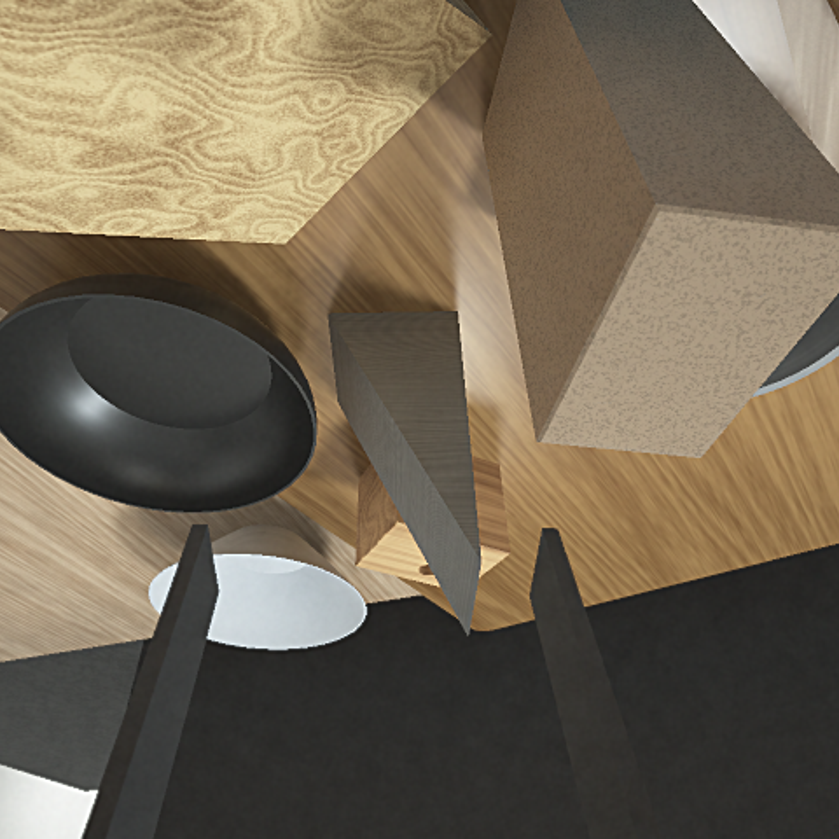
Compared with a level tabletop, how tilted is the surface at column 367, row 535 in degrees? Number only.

89

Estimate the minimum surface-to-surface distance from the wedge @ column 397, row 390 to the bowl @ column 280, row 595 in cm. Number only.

10.9

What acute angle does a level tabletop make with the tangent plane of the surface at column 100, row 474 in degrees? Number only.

74

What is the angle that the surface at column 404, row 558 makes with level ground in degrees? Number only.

0

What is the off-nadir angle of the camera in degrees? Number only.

49

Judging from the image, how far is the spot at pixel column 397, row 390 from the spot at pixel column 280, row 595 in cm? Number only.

30.2

